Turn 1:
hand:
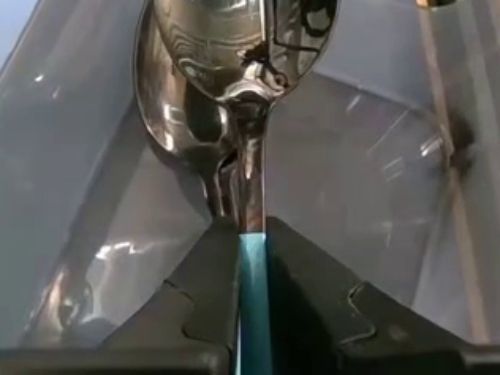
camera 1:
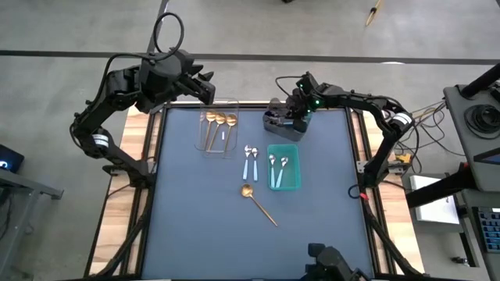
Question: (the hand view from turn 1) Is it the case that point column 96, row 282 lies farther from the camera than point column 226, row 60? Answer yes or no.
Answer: Yes

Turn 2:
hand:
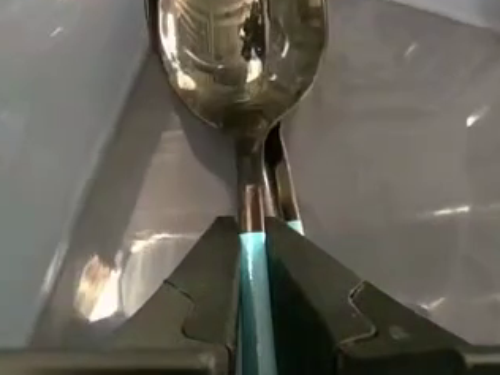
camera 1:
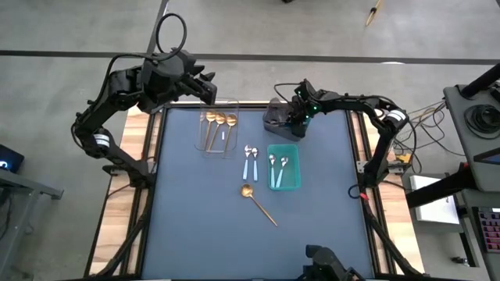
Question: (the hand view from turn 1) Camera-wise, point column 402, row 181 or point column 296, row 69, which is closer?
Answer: Point column 296, row 69

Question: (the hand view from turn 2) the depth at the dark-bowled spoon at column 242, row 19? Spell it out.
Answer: Eleven centimetres

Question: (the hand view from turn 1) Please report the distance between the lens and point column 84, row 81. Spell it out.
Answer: Nineteen centimetres

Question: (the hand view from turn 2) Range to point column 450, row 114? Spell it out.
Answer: Sixteen centimetres

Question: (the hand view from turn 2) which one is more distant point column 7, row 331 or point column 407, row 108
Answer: Point column 407, row 108

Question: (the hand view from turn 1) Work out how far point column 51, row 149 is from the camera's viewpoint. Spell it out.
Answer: Nineteen centimetres

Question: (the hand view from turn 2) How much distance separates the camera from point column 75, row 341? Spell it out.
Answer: Fourteen centimetres

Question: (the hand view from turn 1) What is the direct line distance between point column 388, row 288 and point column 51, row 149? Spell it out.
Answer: Thirteen centimetres

